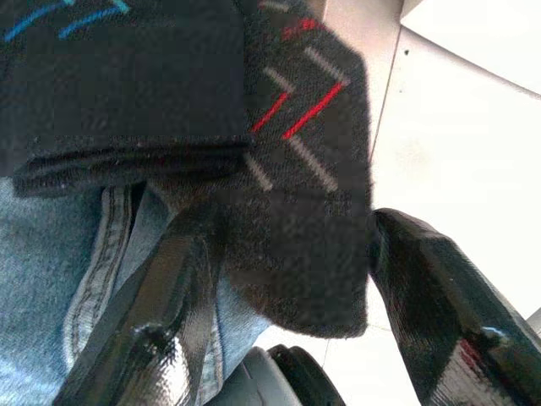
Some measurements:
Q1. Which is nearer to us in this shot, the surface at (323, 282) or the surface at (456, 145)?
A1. the surface at (323, 282)

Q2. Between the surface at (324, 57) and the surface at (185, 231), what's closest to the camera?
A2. the surface at (185, 231)

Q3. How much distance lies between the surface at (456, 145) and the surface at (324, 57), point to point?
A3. roughly 554 millimeters

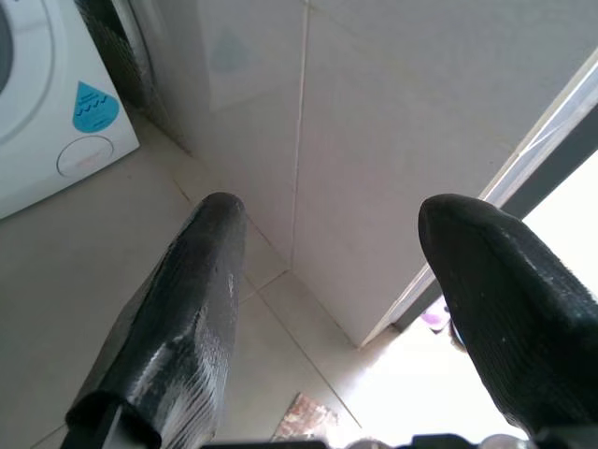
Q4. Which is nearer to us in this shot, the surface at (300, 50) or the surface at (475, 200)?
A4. the surface at (475, 200)

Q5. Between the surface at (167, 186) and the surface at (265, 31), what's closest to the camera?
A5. the surface at (265, 31)

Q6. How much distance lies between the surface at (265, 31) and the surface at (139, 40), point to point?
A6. roughly 487 millimeters

